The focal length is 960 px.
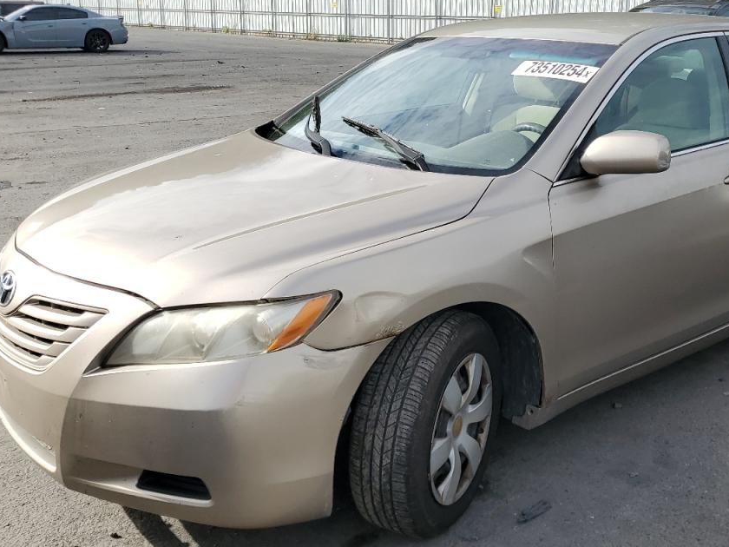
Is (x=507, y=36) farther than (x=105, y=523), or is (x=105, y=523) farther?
(x=507, y=36)

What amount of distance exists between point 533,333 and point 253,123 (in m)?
10.0

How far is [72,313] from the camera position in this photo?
2932 mm

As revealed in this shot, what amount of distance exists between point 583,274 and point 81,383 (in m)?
1.76

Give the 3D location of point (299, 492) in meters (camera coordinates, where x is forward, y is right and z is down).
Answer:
(2.86, -0.19, 0.65)

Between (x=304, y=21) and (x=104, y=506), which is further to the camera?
(x=304, y=21)

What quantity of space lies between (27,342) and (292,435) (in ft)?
2.96

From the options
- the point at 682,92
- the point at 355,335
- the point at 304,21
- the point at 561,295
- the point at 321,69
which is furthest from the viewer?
the point at 304,21

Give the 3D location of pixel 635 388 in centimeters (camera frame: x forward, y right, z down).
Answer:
(437, 126, 54)

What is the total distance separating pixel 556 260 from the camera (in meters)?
3.36

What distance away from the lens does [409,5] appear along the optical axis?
113 ft

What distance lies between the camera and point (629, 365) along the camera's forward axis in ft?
12.4

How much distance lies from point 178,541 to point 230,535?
0.17 metres

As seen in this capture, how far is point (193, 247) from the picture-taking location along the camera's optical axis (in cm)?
297

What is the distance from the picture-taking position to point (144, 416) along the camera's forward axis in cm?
274

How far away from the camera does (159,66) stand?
76.7 ft

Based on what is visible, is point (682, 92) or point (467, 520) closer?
point (467, 520)

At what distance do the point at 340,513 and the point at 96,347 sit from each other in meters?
1.12

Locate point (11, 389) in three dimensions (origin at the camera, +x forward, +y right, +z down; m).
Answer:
(3.08, -1.10, 0.36)

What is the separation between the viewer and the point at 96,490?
2.94 metres

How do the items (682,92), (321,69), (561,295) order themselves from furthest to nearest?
(321,69), (682,92), (561,295)

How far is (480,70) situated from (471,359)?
4.69 feet

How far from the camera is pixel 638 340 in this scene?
12.4 ft
